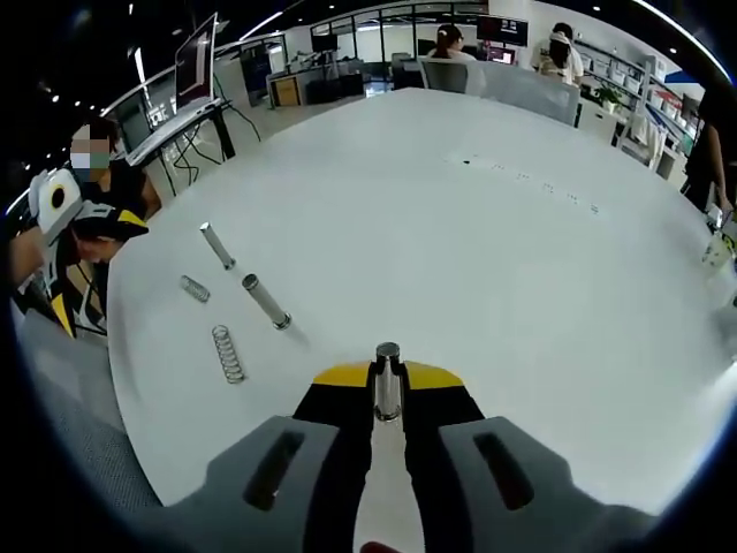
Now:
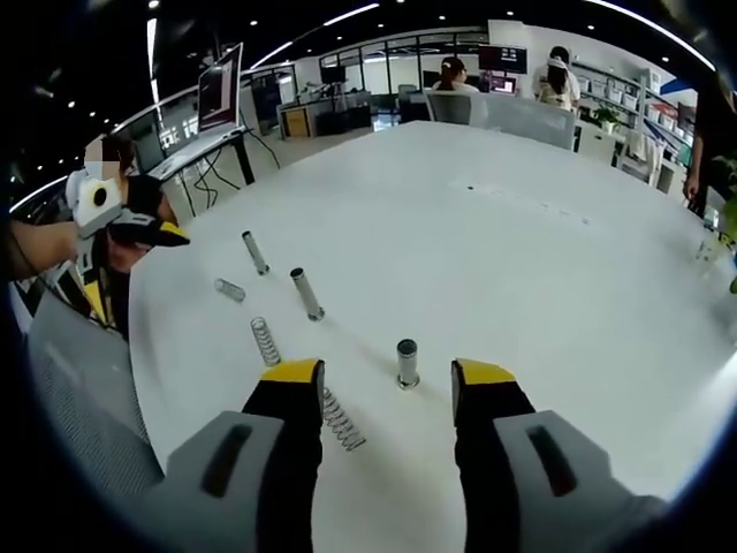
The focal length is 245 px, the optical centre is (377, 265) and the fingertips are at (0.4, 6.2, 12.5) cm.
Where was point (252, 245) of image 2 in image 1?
[214, 239]
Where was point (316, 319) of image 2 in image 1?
[282, 327]
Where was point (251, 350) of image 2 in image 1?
[215, 361]
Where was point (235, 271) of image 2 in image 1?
[201, 265]
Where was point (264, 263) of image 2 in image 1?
[229, 256]
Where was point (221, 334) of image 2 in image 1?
[186, 342]
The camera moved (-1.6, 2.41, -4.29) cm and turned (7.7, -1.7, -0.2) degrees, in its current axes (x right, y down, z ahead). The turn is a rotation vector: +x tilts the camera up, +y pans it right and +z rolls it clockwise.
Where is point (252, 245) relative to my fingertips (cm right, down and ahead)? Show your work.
Match in image 1: (214, 239)
Lens distortion: too large to triangulate
Estimated depth ≈ 26.3 cm
Right of the camera ≈ -14.9 cm
Down from the camera ≈ -2.3 cm
From the fingertips = (right, down, depth) - fingertips = (-14.9, -2.3, 26.3) - (0.4, 6.2, 12.5) = (-15.3, -8.5, 13.8) cm
Between the fingers? no
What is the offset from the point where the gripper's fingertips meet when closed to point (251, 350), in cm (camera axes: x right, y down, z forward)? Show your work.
Match in image 1: (215, 361)
Lens distortion: too large to triangulate
Estimated depth ≈ 20.0 cm
Right of the camera ≈ -12.0 cm
Down from the camera ≈ 8.1 cm
From the fingertips = (right, down, depth) - fingertips = (-12.0, 8.1, 20.0) - (0.4, 6.2, 12.5) = (-12.4, 1.9, 7.5) cm
Between the fingers? no
